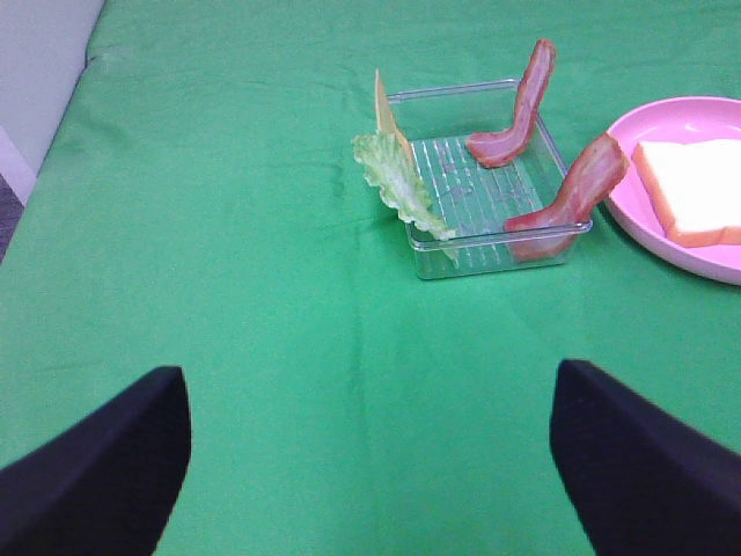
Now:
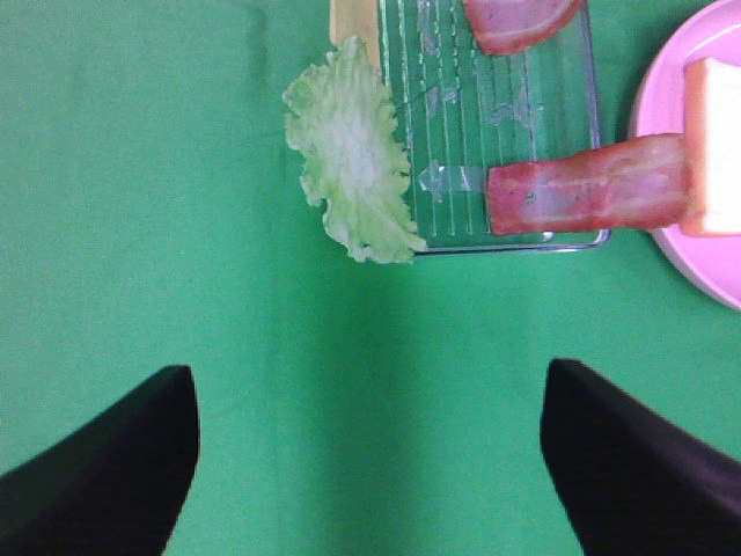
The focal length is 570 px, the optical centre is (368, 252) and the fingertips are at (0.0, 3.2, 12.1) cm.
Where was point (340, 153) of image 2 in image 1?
[390, 180]
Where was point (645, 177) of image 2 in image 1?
[595, 166]
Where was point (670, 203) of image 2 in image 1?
[614, 169]
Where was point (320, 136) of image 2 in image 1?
[375, 165]
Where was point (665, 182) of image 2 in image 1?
[607, 161]
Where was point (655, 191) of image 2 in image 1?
[604, 169]
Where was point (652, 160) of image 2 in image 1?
[595, 154]
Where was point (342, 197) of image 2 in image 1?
[392, 192]
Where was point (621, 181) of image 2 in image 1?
[584, 179]
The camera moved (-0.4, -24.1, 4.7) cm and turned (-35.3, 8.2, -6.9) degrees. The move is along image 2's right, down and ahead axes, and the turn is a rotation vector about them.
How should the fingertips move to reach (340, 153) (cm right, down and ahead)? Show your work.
Match in image 1: (390, 180)
Lens distortion: small
With the camera's turn undone = (390, 180) rotated by (35.3, -8.2, 6.9) degrees = (337, -272)
Disparity in y = -272 − 153 = -425 px
Pixels from centre = -272 − 252 = -524 px
Depth = (focal length × move down − pixels from centre × move ahead) ÷ disparity = (570 × (-24.1) − (-524) × 4.7) ÷ (-425) = (-13737 − (-2462.8)) ÷ (-425) = -11274.2 ÷ (-425) = 26.5 cm
Right of the camera = (x − centre x) × depth ÷ focal length = (340 − 368) × 26.5 ÷ 570 = -1.3 cm
Down from the camera = (y − centre y) × depth ÷ focal length = (153 − 252) × 26.5 ÷ 570 = -4.6 cm
Offset = (right, down, depth) − fingertips = (-1.3, -4.6, 26.5) − (0.0, 3.2, 12.1) = (-1.3, -7.8, 14.4) cm
Between the fingers? no
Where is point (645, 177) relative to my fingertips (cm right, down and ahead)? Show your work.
Match in image 1: (595, 166)
Lens distortion: small
With the camera's turn undone = (595, 166) rotated by (35.3, -8.2, 6.9) degrees = (597, -237)
Disparity in y = -237 − 177 = -414 px
Pixels from centre = -237 − 252 = -489 px
Depth = (focal length × move down − pixels from centre × move ahead) ÷ disparity = (570 × (-24.1) − (-489) × 4.7) ÷ (-414) = (-13737 − (-2298.3)) ÷ (-414) = -11438.7 ÷ (-414) = 27.6 cm
Right of the camera ≈ 13.2 cm
Down from the camera ≈ -3.6 cm
Offset = (right, down, depth) − fingertips = (13.2, -3.6, 27.6) − (0.0, 3.2, 12.1) = (13.2, -6.8, 15.5) cm
Between the fingers? no
